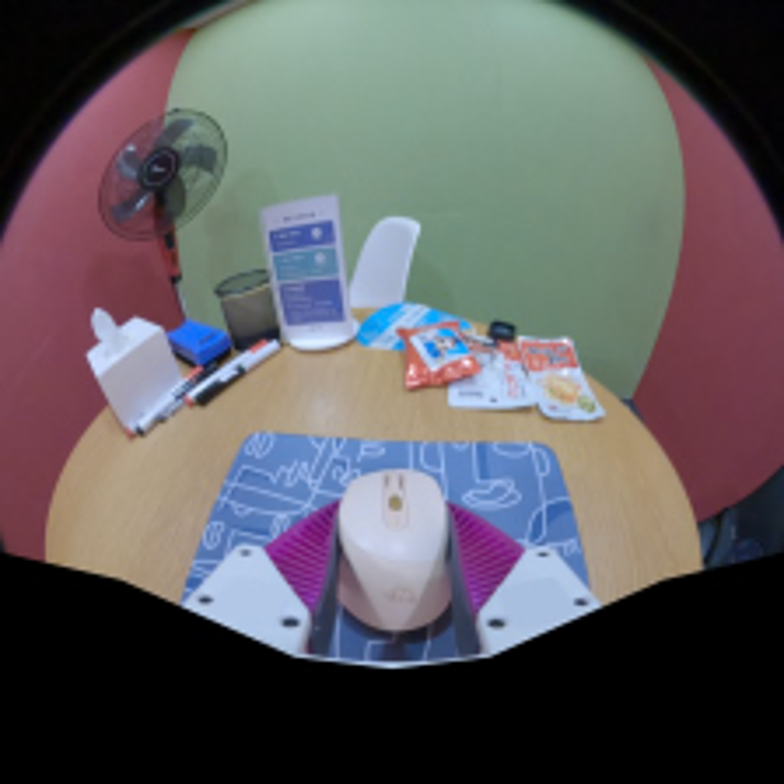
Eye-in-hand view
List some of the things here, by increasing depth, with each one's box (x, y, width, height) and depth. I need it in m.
blue mouse pad: [182, 434, 406, 228]; 0.244 m
white food pouch: [518, 336, 88, 84]; 0.328 m
white sign stand: [259, 196, 98, 154]; 0.331 m
white food pouch: [448, 343, 88, 67]; 0.338 m
marker pen: [136, 360, 84, 74]; 0.348 m
orange snack packet: [396, 322, 84, 66]; 0.350 m
blue whiteboard eraser: [168, 318, 63, 50]; 0.365 m
marker pen: [186, 340, 94, 66]; 0.395 m
blue plastic packet: [357, 301, 119, 49]; 0.438 m
white chair: [350, 217, 70, 91]; 0.806 m

